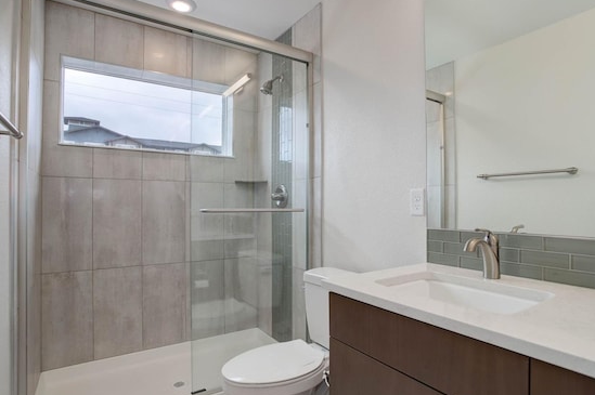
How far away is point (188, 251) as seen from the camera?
256 cm

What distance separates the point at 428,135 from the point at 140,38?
2.21 m

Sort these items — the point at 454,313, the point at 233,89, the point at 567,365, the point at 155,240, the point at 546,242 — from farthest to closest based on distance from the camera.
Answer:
the point at 155,240, the point at 233,89, the point at 546,242, the point at 454,313, the point at 567,365

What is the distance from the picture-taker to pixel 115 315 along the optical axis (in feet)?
7.59

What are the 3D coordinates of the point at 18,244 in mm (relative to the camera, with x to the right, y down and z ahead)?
(-1156, 196, 1395)

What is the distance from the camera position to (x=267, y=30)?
7.99ft

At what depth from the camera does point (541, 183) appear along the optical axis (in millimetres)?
1032

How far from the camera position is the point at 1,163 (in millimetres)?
1205

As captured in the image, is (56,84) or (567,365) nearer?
(567,365)

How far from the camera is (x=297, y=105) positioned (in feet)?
7.19

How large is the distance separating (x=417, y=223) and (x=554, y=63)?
2.44 ft

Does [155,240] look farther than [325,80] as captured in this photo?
Yes

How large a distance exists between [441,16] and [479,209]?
816mm

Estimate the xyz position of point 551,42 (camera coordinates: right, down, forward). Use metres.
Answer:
(0.82, -0.50, 1.02)

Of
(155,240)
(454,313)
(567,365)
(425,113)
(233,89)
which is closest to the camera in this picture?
(567,365)

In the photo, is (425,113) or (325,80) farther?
(325,80)

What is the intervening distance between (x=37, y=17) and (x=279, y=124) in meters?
1.43

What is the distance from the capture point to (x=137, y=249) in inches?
94.5

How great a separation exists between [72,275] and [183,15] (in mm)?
1789

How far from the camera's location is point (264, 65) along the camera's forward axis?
2095 millimetres

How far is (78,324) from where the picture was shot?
221 centimetres

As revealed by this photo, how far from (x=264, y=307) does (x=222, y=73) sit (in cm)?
151

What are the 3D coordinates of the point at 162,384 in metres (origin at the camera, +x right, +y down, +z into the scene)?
(-0.89, 1.24, 2.14)
